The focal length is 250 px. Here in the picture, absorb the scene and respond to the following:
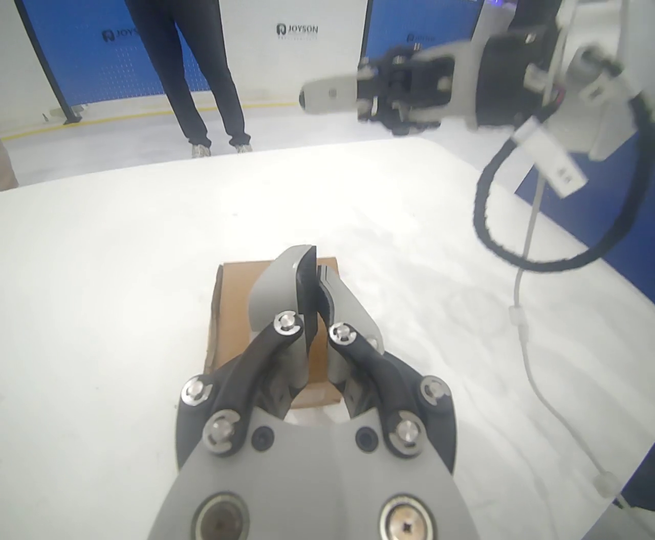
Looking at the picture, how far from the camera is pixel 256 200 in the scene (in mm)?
353

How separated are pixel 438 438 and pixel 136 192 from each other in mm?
441

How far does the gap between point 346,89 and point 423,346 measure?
21.7 centimetres

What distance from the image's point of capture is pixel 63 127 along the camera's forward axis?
1.99 meters

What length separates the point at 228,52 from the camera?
7.133 feet

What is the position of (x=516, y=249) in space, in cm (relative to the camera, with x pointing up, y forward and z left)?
(2.7, 32.7, -27.3)

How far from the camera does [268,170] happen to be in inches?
16.38

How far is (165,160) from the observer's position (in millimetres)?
1638

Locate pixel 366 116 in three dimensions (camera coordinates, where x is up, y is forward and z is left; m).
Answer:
(0.105, 0.165, -0.033)

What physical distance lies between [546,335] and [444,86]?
0.26 m

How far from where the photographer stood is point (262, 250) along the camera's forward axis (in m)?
0.29

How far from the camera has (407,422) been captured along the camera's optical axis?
60 mm

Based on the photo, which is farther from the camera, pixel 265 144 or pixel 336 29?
pixel 336 29

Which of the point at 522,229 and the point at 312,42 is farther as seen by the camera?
the point at 312,42

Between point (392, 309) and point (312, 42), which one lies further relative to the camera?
point (312, 42)

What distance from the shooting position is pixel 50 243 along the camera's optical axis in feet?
0.89

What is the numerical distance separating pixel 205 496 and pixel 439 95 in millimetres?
203

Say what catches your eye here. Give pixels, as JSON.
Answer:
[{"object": "brown carton", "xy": [236, 306]}]
